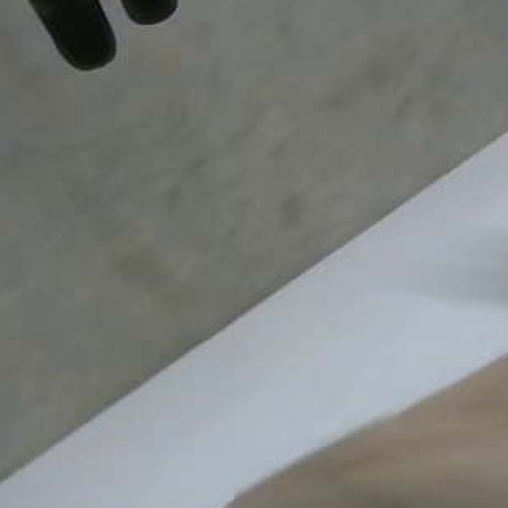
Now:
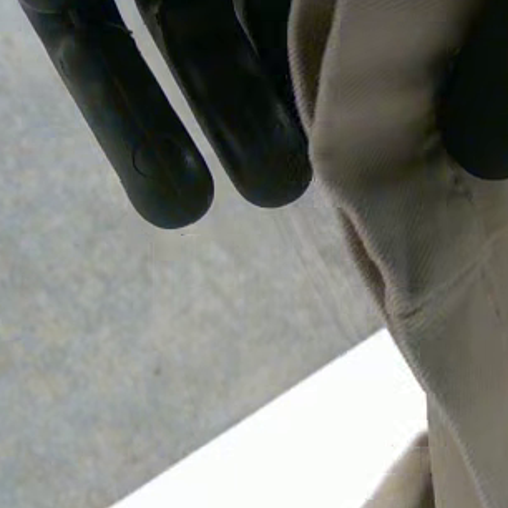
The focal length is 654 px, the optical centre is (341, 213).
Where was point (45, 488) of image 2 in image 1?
out of view
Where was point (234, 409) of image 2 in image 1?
[8, 457]
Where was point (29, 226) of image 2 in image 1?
out of view
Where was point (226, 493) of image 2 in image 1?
out of view
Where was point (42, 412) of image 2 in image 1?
out of view
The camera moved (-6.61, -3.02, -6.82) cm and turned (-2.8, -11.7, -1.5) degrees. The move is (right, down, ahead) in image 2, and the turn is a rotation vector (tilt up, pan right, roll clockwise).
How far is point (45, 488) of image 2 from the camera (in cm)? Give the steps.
In image 1: out of view, so can't triangulate
Estimated depth ≈ 67.1 cm
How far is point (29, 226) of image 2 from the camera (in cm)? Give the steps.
In image 1: out of view, so can't triangulate
Estimated depth ≈ 65.4 cm
